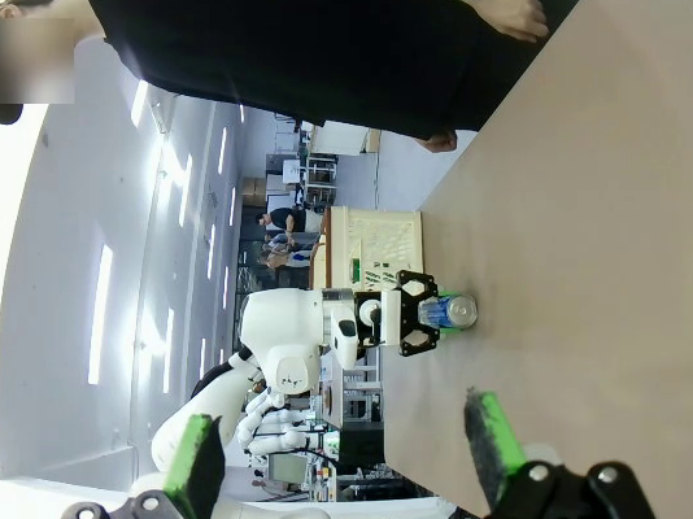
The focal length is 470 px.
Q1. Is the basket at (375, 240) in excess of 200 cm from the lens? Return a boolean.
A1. false

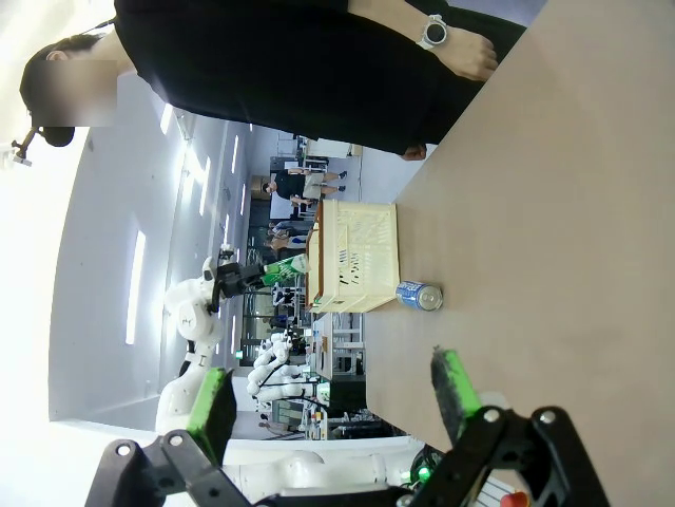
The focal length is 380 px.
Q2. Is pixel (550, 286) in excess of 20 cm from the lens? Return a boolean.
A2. true

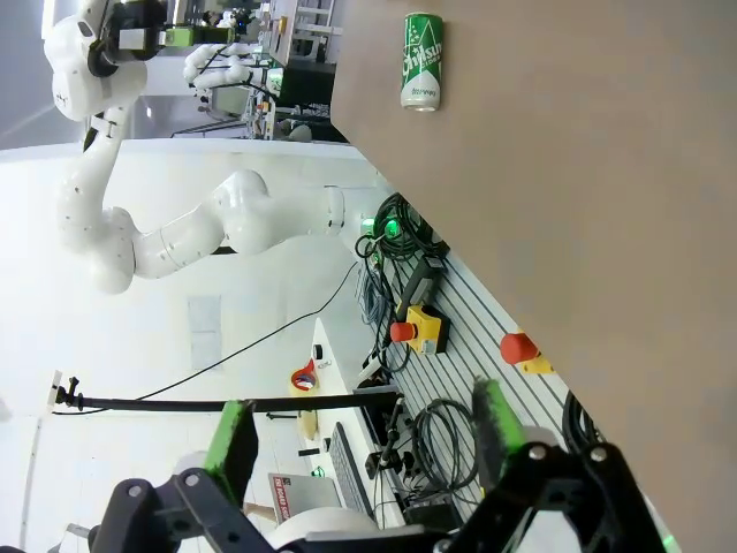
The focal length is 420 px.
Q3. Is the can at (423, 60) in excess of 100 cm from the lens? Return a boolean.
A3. false

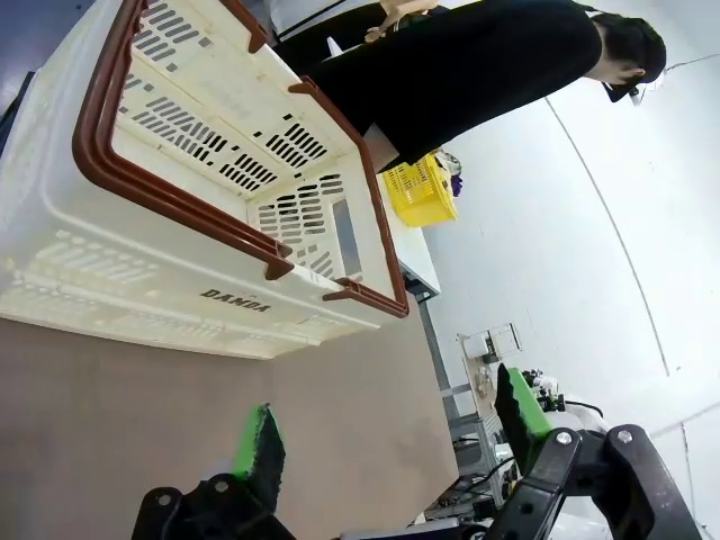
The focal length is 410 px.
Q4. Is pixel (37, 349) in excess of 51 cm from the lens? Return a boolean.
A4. false

